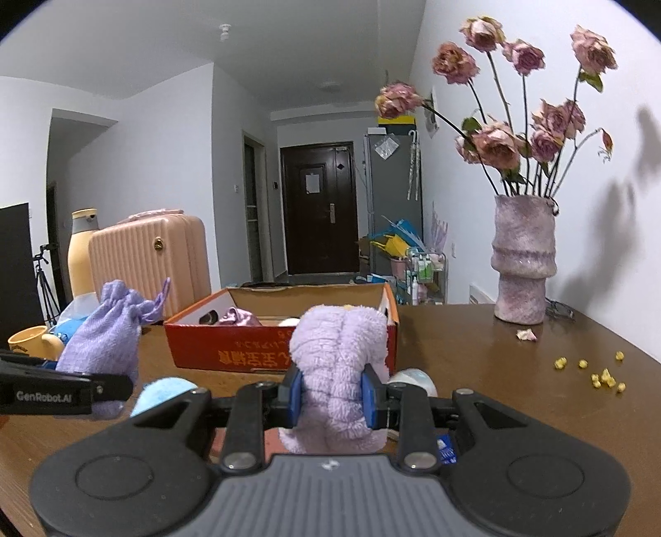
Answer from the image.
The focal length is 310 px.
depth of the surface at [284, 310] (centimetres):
60.3
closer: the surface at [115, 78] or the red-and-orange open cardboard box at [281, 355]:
red-and-orange open cardboard box at [281, 355]
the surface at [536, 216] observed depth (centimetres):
43.1
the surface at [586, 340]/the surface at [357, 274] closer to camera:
surface at [586, 340]
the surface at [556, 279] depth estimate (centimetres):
65.4
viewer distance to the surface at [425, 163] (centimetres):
248.3
